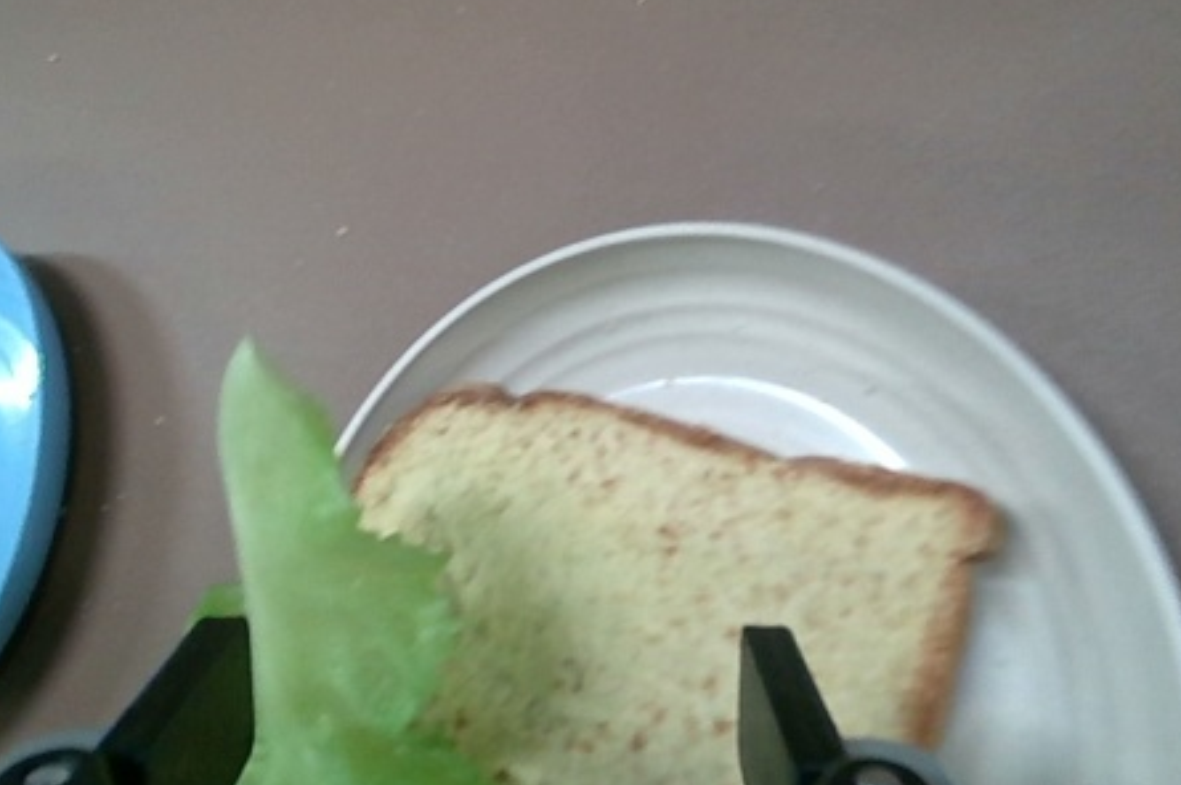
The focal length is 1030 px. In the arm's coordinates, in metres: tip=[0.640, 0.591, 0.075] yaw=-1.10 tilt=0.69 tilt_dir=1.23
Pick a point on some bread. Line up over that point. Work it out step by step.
Bread: pixel (619, 537)
Going straight down, the gripper lands at: (649, 665)
Gap right in the picture: about -0.006 m
Gap up in the picture: about 0.026 m
Picture right, in the arm's axes = (cos(yaw), sin(yaw)) = (cos(-1.10), sin(-1.10)) = (0.454, -0.891)
Picture up, in the arm's axes = (-sin(yaw), cos(yaw)) = (0.891, 0.454)
Move = gap right * picture right + gap up * picture up = -0.006 * (0.454, -0.891) + 0.026 * (0.891, 0.454) = (0.020, 0.017) m
Target = tip + move = (0.640, 0.591) + (0.020, 0.017) = (0.660, 0.608) m
Distance to move = sqrt(0.020^2 + 0.017^2) = 0.026 m
Lined up before the move (within 0.02 m)? 0.026 >= 0.02, so no
